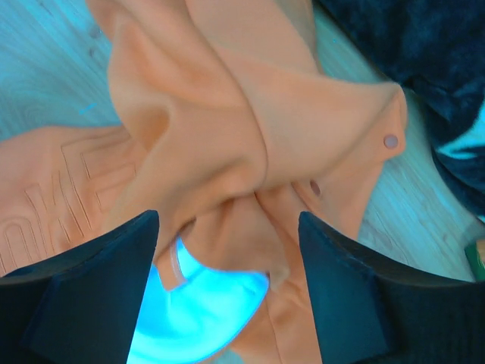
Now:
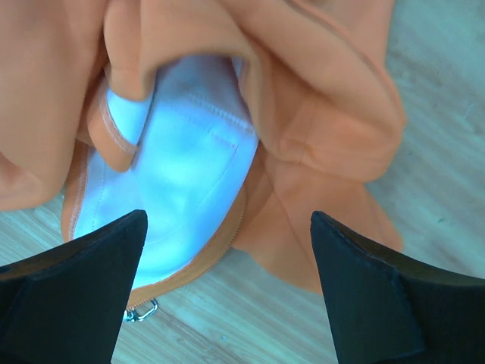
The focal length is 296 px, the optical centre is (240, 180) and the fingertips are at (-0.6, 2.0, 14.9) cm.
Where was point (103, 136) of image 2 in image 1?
[166, 267]
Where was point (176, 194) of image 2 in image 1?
[205, 315]
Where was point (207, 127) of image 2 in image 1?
[239, 281]
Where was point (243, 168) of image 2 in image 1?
[255, 305]
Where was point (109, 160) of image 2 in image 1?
[163, 281]
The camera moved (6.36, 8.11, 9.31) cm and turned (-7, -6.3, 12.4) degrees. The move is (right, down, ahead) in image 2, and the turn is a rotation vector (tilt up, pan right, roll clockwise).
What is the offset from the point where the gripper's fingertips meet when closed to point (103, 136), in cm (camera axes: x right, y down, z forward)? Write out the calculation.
Match in image 1: (166, 267)
Lens distortion: small
Corrected for the turn = (166, 267) rotated by (7, 6.3, -12.4) degrees = (217, 238)
Disparity in x = 217 - 103 = 114 px
Pixels from centre = 217 - 240 = -23 px
Depth = (focal length * move right - pixels from centre * move ahead) / disparity = (296 * 6.36 - (-23) * 9.31) / 114 = (1882.56 - (-214.13)) / 114 = 2096.69 / 114 = 18.4 cm
Right of the camera = (x - centre x) * depth / focal length = (103 - 240) * 18.4 / 296 = -8.5 cm
Down from the camera = (y - centre y) * depth / focal length = (136 - 180) * 18.4 / 296 = -2.7 cm
From the fingertips = (right, down, depth) - fingertips = (-8.5, -2.7, 18.4) - (-0.6, 2.0, 14.9) = (-7.9, -4.7, 3.5) cm
Between the fingers? no
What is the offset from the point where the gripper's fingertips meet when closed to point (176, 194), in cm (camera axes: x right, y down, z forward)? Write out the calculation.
Match in image 1: (205, 315)
Lens distortion: small
Corrected for the turn = (205, 315) rotated by (7, 6.3, -12.4) degrees = (263, 274)
Disparity in x = 263 - 176 = 87 px
Pixels from centre = 263 - 240 = 23 px
Depth = (focal length * move right - pixels from centre * move ahead) / disparity = (296 * 6.36 - 23 * 9.31) / 87 = (1882.56 - 214.13) / 87 = 1668.43 / 87 = 19.2 cm
Right of the camera = (x - centre x) * depth / focal length = (176 - 240) * 19.2 / 296 = -4.2 cm
Down from the camera = (y - centre y) * depth / focal length = (194 - 180) * 19.2 / 296 = 0.9 cm
From the fingertips = (right, down, depth) - fingertips = (-4.2, 0.9, 19.2) - (-0.6, 2.0, 14.9) = (-3.6, -1.1, 4.3) cm
Between the fingers? no
